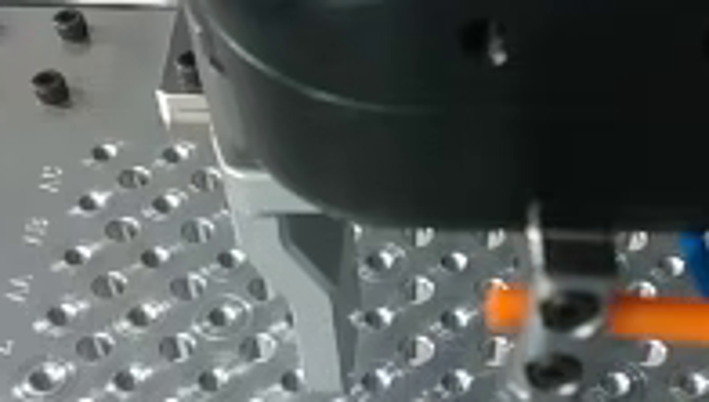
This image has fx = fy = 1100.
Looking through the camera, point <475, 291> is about 290 millimetres away.
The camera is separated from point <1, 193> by 319 millimetres.
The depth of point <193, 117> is 341 millimetres.
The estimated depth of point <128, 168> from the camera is 325 millimetres.
